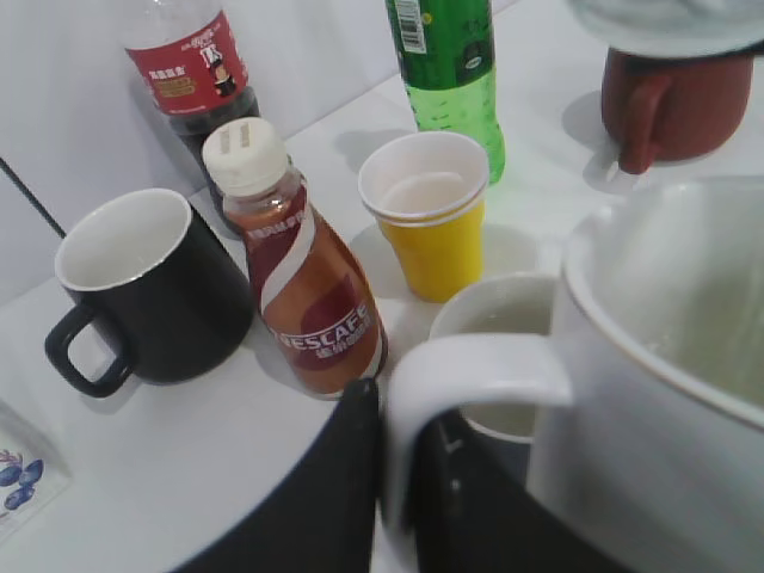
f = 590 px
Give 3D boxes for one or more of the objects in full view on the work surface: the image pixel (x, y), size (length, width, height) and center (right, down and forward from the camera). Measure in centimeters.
Nescafe coffee bottle: [315, 299], [4.3, 4.1, 15.9], [-3.5, 0.2, 28.2] cm

